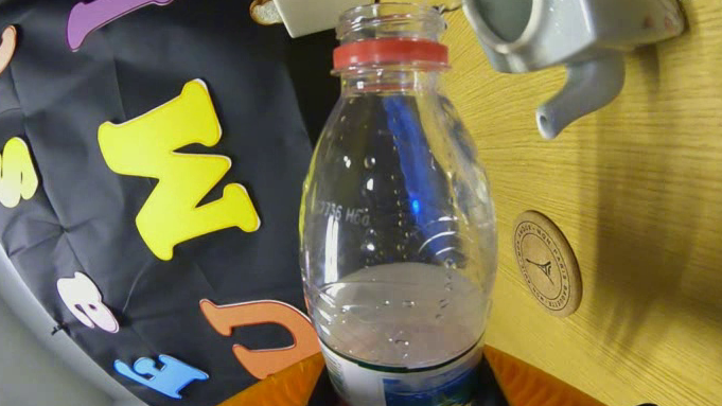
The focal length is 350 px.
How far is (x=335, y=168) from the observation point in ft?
0.287

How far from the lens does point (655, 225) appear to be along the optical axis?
0.119m

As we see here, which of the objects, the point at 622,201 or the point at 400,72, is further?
the point at 622,201

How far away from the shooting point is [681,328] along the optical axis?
104 millimetres

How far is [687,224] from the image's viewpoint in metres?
0.097

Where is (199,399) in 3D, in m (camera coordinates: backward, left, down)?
(-0.797, 0.529, 0.671)

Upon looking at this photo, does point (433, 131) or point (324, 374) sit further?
point (324, 374)

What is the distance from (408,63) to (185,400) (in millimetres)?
1197

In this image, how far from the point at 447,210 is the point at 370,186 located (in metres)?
0.021

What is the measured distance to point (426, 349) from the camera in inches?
3.36

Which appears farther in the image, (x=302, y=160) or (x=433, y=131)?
(x=302, y=160)

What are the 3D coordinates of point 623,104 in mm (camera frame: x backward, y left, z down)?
(-120, -123, -56)

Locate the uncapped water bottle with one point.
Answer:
(398,248)

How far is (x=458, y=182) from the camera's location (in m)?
0.085

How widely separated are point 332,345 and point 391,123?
0.075 meters

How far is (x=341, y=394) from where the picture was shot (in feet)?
0.338

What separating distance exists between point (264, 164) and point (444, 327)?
0.578 meters

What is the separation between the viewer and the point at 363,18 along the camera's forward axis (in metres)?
0.082
